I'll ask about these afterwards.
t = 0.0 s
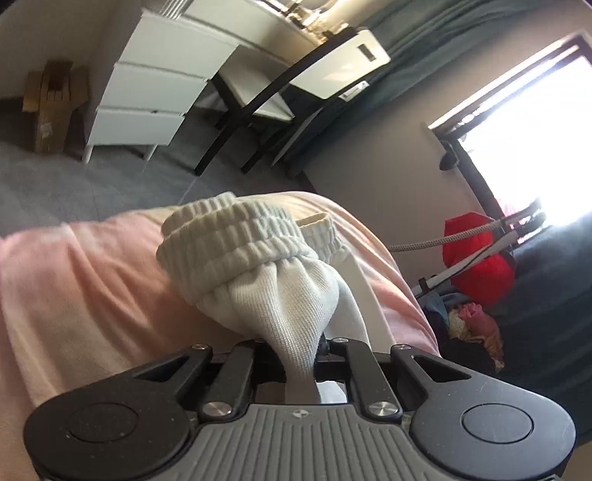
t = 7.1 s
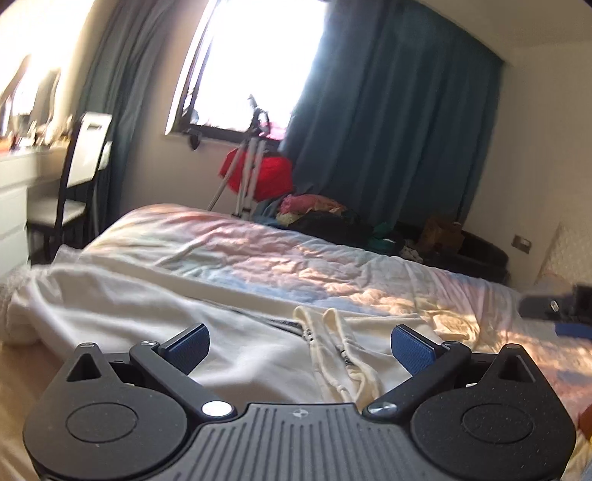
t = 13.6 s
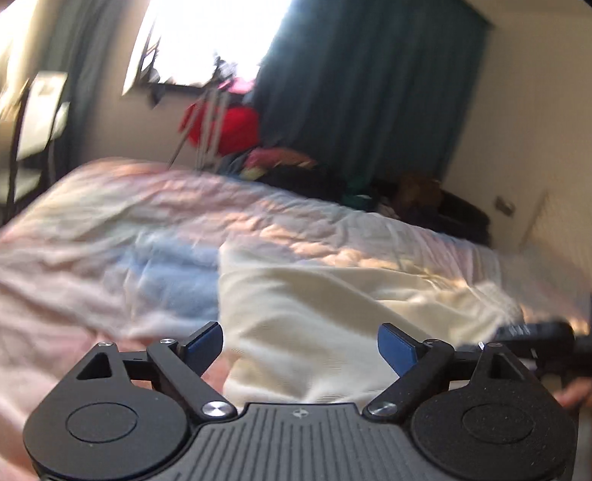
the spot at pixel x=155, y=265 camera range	34.7 centimeters
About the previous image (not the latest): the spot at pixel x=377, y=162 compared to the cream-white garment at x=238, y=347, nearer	the cream-white garment at x=238, y=347
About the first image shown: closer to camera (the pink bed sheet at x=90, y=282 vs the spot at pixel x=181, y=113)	the pink bed sheet at x=90, y=282
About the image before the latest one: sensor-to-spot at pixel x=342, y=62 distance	161.2 centimeters
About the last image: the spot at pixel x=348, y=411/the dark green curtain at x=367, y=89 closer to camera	the spot at pixel x=348, y=411
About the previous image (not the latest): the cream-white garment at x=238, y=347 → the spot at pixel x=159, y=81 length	197.0 centimeters
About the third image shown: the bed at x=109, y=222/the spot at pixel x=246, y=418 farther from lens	the bed at x=109, y=222
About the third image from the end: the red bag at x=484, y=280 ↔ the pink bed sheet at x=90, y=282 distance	124.0 centimeters
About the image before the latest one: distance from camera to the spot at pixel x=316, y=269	72.1 centimeters
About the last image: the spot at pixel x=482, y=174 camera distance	167.4 centimeters
